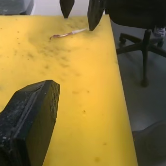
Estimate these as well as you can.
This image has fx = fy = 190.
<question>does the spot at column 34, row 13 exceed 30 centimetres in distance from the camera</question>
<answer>yes</answer>
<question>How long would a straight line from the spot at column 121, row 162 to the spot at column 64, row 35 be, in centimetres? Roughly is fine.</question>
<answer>20 centimetres</answer>
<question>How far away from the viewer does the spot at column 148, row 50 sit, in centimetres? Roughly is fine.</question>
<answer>133 centimetres</answer>
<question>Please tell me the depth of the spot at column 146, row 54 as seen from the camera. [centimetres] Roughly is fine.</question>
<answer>130 centimetres</answer>
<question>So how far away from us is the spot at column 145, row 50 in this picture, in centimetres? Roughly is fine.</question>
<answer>129 centimetres</answer>
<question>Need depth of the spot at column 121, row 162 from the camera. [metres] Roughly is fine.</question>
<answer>0.16 metres</answer>
